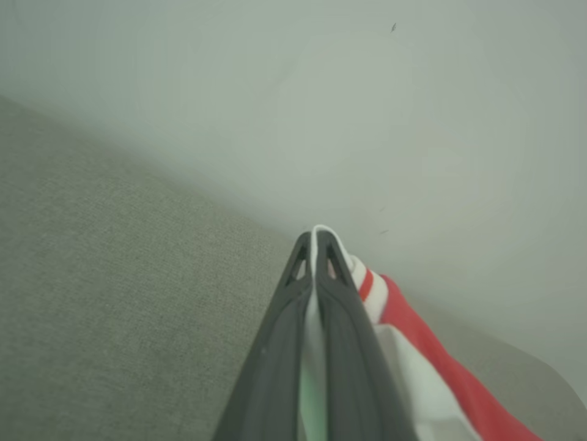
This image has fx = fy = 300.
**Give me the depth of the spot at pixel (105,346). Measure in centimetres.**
18.5cm

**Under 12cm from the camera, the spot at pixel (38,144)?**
nope

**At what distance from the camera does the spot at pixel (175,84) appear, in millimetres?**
396mm

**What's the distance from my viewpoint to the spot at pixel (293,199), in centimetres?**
47.2cm

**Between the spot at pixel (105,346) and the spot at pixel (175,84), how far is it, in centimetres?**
33.4cm

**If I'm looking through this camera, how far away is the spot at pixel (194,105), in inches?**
16.1in

